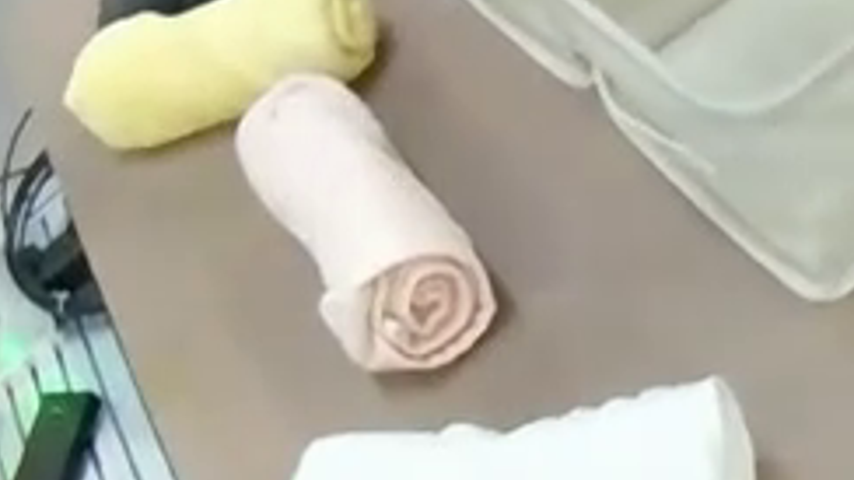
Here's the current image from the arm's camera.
> A curtain drawn sideways across the camera's view hides the pink roll at (411, 303) sooner than the yellow roll at (152, 75). Was it drawn from the right or left?
right
> If you stuck a marker halfway between the yellow roll at (152, 75) and the pink roll at (411, 303), which side of the marker would the pink roll at (411, 303) be on, left or right?
right
